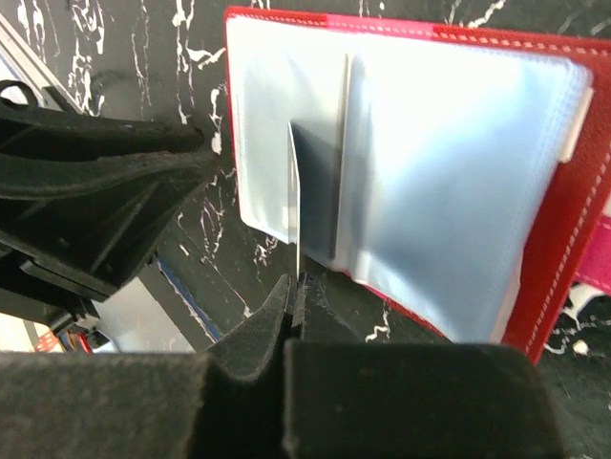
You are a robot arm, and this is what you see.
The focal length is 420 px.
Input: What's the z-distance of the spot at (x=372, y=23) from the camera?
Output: 137 millimetres
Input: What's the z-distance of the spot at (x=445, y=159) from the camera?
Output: 126 millimetres
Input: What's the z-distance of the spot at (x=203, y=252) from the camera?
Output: 293 millimetres
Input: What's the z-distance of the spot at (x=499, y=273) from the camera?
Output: 125 millimetres
